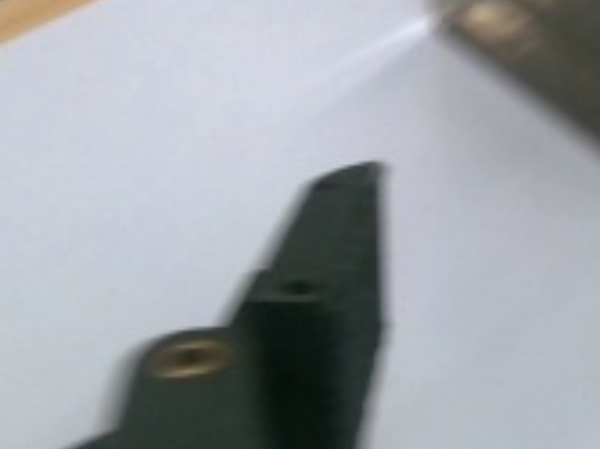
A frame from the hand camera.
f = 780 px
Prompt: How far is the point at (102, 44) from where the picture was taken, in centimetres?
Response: Around 33.6 centimetres

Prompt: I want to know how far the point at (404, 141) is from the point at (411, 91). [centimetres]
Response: Around 2.5 centimetres

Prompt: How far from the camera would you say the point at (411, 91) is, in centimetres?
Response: Around 27.2 centimetres

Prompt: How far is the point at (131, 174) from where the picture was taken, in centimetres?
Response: Around 28.2 centimetres

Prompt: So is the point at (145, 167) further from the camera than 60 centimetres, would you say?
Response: Nope

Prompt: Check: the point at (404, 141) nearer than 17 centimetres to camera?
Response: Nope

